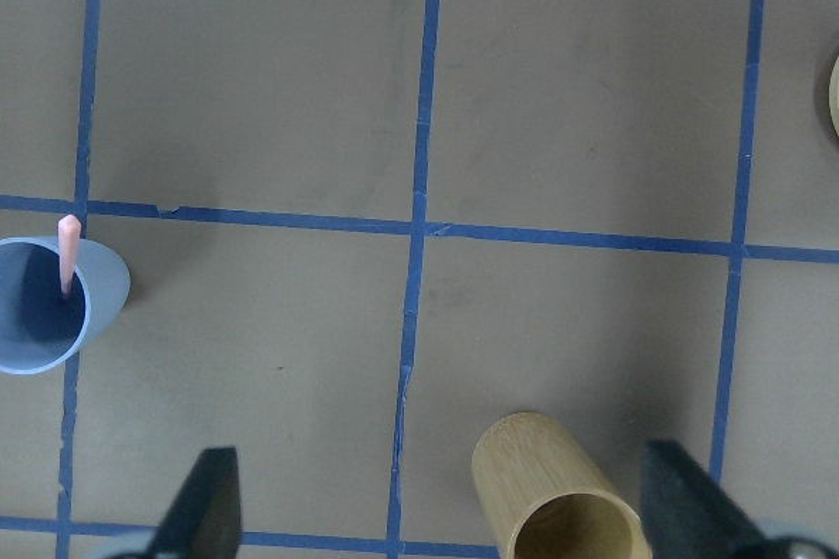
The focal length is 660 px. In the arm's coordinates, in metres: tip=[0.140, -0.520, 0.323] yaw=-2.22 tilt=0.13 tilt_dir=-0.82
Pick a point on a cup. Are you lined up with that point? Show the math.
Cup: at (16, 322)
Where the gripper would land: (396, 308)
Offset right in the image ≈ -0.245 m
Offset up in the image ≈ 0.004 m
Image right, in the arm's axes = (cos(yaw), sin(yaw)) = (cos(-2.22), sin(-2.22)) = (-0.605, -0.797)
Image up, in the arm's axes = (-sin(yaw), cos(yaw)) = (0.797, -0.605)
Move = offset right × image right + offset up × image up = -0.245 × (-0.605, -0.797) + 0.004 × (0.797, -0.605) = (0.151, 0.193) m
Goal = tip + move = (0.140, -0.520) + (0.151, 0.193) = (0.291, -0.327) m
Length of the move = √(0.151² + 0.193²) = 0.245 m
Lined up (within 0.02 m)? 0.245 ≥ 0.02, so no
